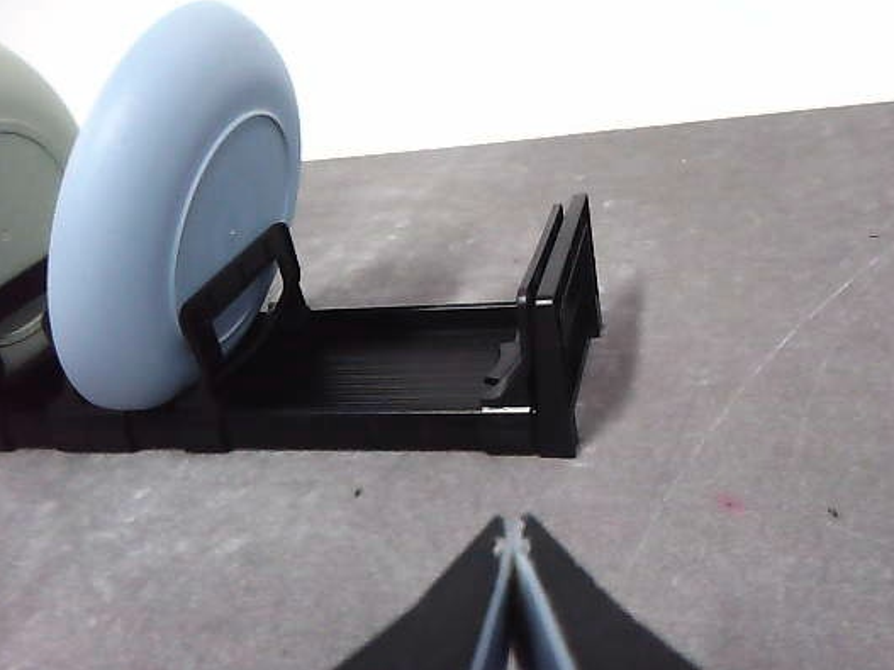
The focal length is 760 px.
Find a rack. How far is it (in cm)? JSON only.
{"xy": [399, 382], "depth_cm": 40.3}
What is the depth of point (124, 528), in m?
0.343
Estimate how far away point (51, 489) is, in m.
0.376
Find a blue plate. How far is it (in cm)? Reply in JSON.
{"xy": [170, 204], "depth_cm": 30.8}
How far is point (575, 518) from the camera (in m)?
0.306
